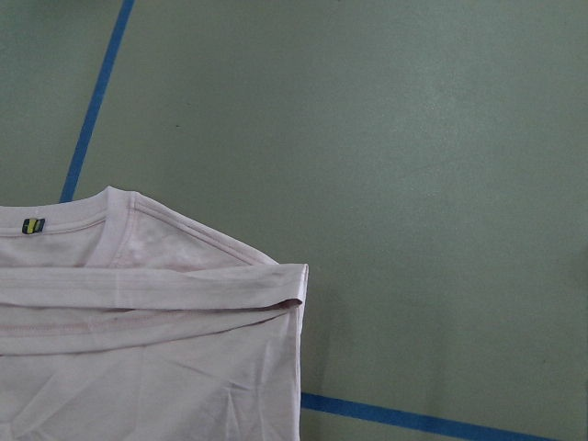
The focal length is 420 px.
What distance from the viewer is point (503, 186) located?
0.317m

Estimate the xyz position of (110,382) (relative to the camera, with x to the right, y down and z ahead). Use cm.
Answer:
(-12.8, 11.4, 29.4)

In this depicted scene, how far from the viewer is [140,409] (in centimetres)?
28.8

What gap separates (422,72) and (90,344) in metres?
0.328

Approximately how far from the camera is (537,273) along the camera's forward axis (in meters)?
0.299

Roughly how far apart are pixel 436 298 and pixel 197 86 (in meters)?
0.252

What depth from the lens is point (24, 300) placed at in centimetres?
31.3

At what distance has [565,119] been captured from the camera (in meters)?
0.329

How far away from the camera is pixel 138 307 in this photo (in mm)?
307

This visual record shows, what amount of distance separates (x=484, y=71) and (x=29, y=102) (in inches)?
14.90

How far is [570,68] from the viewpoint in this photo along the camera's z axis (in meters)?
0.340

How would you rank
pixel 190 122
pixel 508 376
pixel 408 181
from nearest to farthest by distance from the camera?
pixel 508 376 → pixel 408 181 → pixel 190 122

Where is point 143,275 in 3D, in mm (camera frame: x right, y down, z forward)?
(-112, 41, 313)

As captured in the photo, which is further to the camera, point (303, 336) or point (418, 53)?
point (418, 53)

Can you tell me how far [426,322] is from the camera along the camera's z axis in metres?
0.294

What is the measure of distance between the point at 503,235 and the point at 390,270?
0.086m

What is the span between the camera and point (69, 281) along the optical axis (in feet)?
1.034

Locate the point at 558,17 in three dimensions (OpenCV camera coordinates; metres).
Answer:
(0.219, -0.168, 0.352)

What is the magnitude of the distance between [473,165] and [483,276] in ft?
0.275

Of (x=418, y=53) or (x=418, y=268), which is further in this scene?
(x=418, y=53)

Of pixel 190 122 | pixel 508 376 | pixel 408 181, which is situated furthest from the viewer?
pixel 190 122

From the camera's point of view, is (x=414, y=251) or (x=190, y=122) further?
(x=190, y=122)

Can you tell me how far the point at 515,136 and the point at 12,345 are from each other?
405 mm
